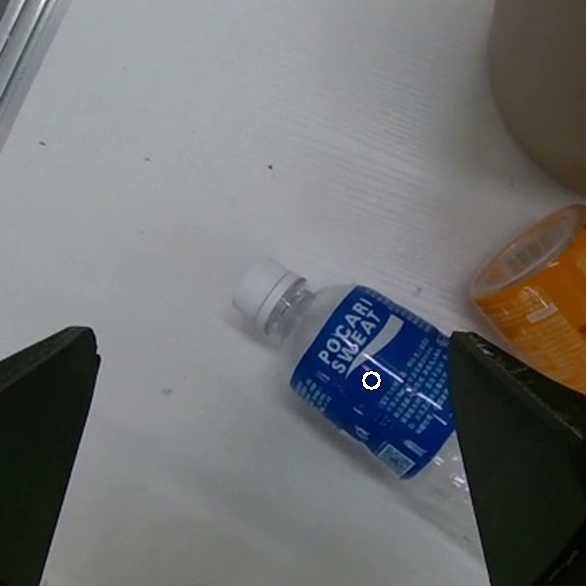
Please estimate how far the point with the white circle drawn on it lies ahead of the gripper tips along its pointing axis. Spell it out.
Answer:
Five centimetres.
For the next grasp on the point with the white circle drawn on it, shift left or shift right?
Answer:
Right.
